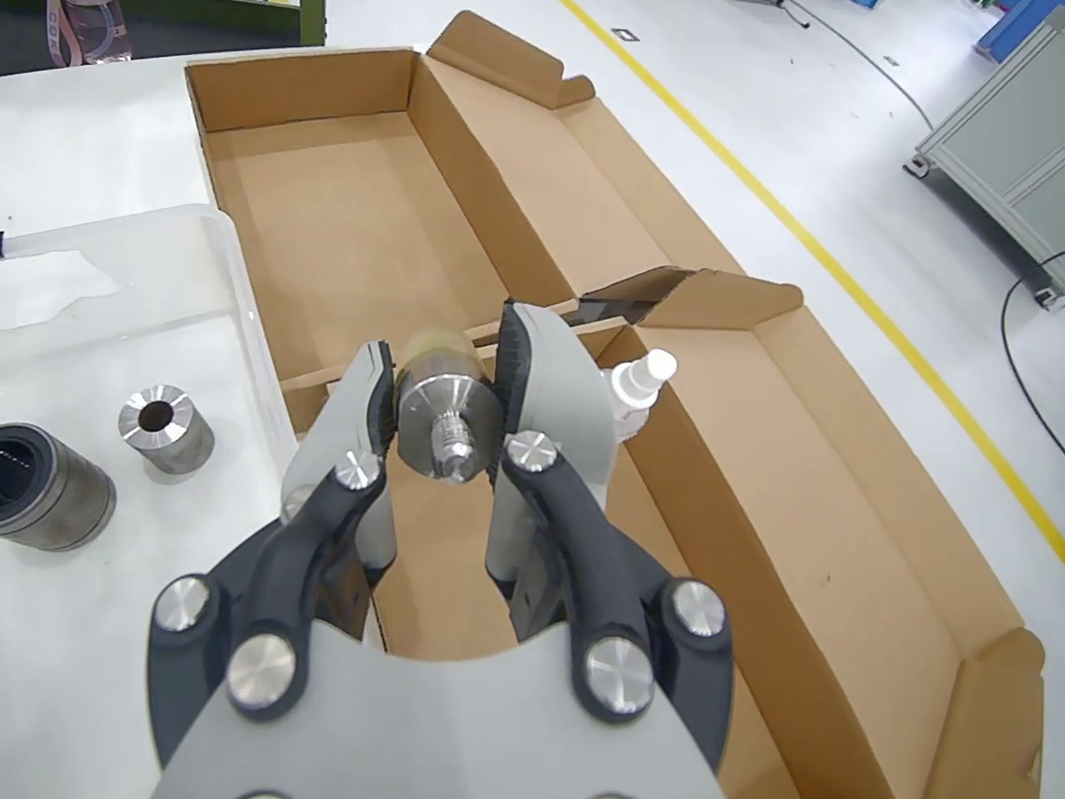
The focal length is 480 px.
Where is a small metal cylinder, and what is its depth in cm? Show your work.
Position in the image: (1, 467)
Endpoints: (15, 541), (47, 432)
Size in pixels = sqrt((47 - 15)**2 + (541 - 432)**2) = 114 px
True size ~ 5.5 cm
Distance from the camera = focal length * true size / size in pixels = 480 * 5.5 / 114 = 23.2 cm
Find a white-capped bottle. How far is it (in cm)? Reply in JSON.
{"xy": [635, 384], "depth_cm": 23.8}
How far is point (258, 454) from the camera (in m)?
0.31
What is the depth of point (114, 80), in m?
0.46
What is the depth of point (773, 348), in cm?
44.6
